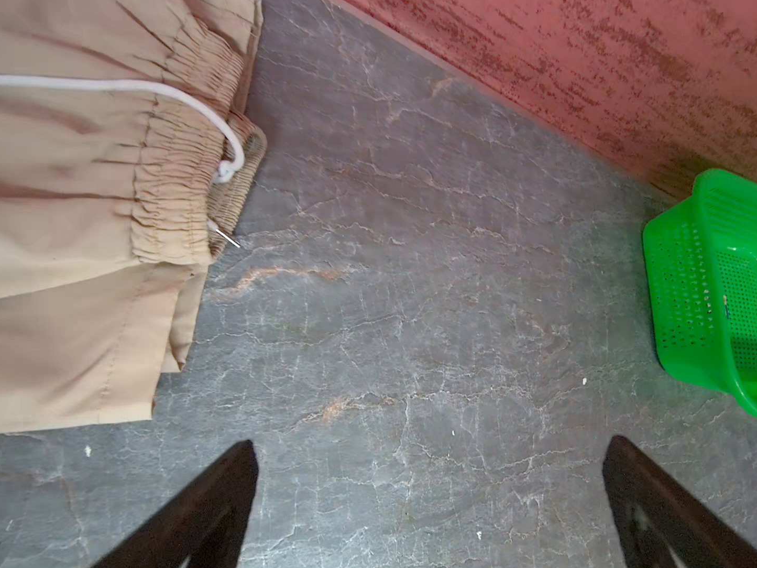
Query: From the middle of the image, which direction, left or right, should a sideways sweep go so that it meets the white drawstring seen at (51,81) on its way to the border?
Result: Left.
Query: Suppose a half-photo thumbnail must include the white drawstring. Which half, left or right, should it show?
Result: Left.
